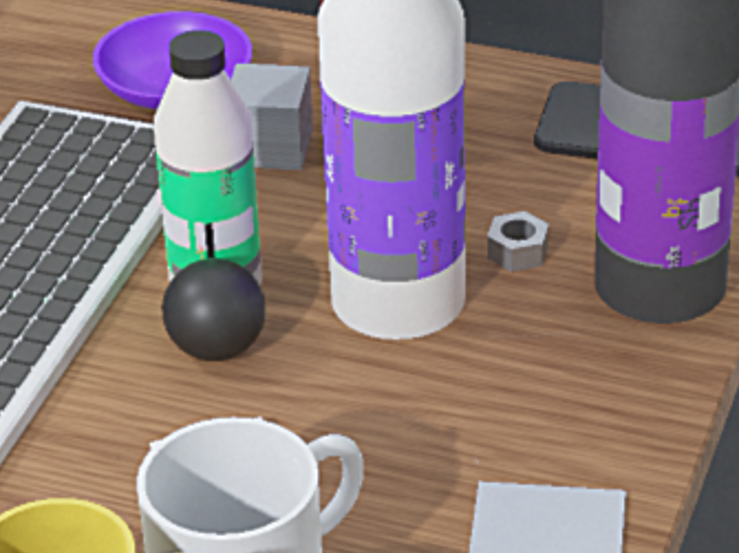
- camera range to the nut at (517, 241) (meters): 1.42
- depth to the mug at (250, 494) (meters): 1.24
- camera-nearest of the point at (305, 179) and the point at (290, 523): point at (290, 523)
